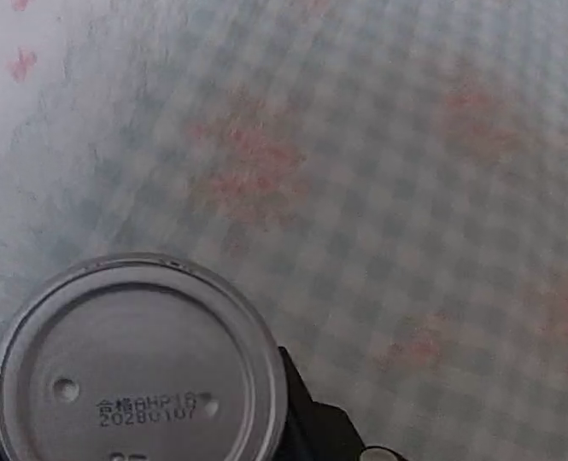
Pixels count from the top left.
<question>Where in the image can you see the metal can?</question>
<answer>(139, 395)</answer>
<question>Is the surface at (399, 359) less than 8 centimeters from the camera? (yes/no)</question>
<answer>No.</answer>
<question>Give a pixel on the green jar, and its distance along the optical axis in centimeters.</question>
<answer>Not found.</answer>
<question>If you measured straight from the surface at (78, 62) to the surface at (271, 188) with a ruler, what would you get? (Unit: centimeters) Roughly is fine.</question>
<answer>Approximately 10 centimeters.</answer>
